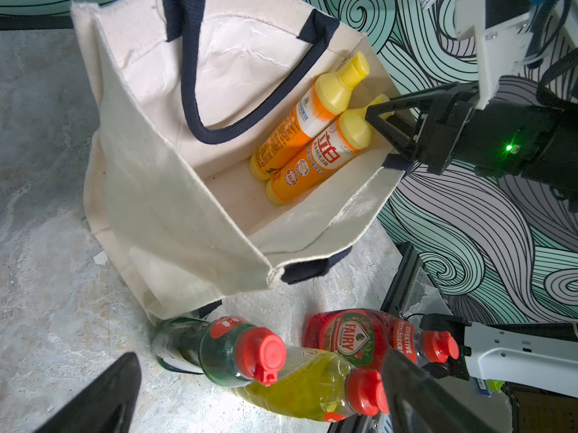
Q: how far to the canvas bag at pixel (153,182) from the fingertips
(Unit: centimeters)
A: 11 centimeters
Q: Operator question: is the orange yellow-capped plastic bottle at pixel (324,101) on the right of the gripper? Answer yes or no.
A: yes
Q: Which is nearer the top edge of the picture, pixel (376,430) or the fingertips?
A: the fingertips
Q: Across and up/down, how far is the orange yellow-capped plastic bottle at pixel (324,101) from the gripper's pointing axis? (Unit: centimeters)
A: right 9 centimeters and up 8 centimeters
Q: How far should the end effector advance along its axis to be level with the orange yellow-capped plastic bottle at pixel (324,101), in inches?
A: 12 inches
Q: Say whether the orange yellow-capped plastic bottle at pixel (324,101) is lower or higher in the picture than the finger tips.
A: higher
